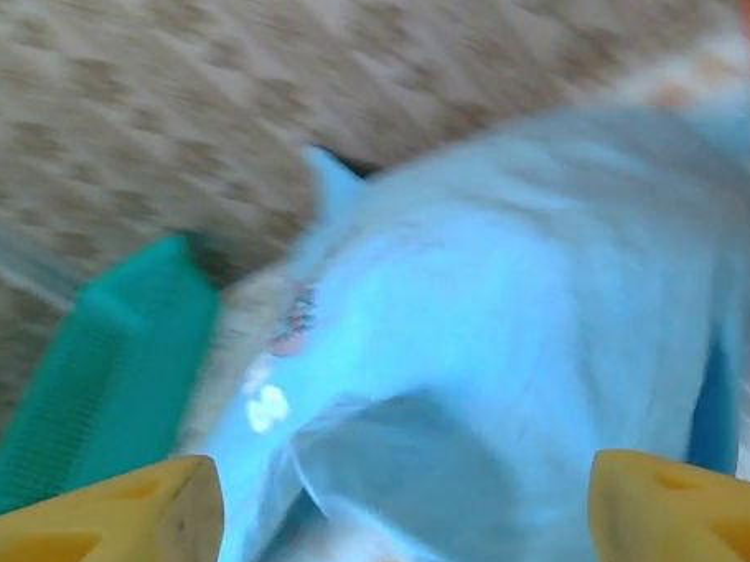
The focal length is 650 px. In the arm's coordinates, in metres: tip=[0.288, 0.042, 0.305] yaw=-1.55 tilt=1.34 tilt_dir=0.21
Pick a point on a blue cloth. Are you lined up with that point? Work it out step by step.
Blue cloth: pixel (518, 304)
Where the gripper would land if lowered straight down: below the picture
Offset right in the picture ≈ -0.040 m
Offset up in the picture ≈ 0.149 m
Picture right, in the arm's axes = (cos(yaw), sin(yaw)) = (cos(-1.55), sin(-1.55)) = (0.021, -1.000)
Picture up, in the arm's axes = (-sin(yaw), cos(yaw)) = (1.000, 0.021)
Move = offset right × picture right + offset up × picture up = -0.040 × (0.021, -1.000) + 0.149 × (1.000, 0.021) = (0.148, 0.043) m
Target = tip + move = (0.288, 0.042) + (0.148, 0.043) = (0.436, 0.085) m
Distance to move = √(0.148² + 0.043²) = 0.154 m
Lined up (within 0.02 m)? 0.154 ≥ 0.02, so no
